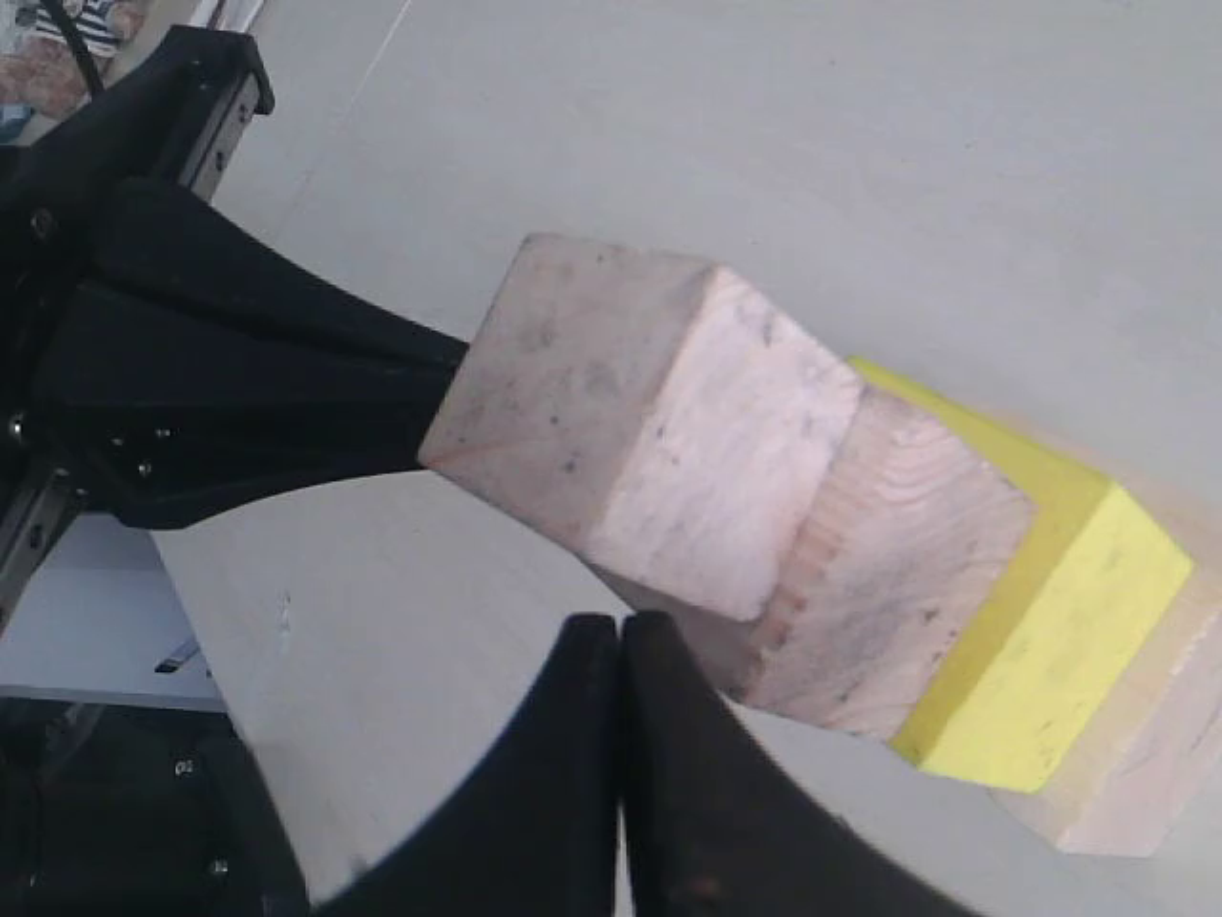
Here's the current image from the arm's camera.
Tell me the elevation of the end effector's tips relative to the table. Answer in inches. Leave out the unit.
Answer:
8
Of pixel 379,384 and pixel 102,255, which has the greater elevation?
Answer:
pixel 102,255
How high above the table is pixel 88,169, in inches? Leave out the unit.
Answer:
10
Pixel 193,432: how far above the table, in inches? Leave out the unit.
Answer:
9
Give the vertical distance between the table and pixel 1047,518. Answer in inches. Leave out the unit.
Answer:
5
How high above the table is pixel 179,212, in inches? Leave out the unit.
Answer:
10
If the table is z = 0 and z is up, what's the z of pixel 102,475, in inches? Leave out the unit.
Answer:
10
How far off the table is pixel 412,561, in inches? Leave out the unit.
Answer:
0
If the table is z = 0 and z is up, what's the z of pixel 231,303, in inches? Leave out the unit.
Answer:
10
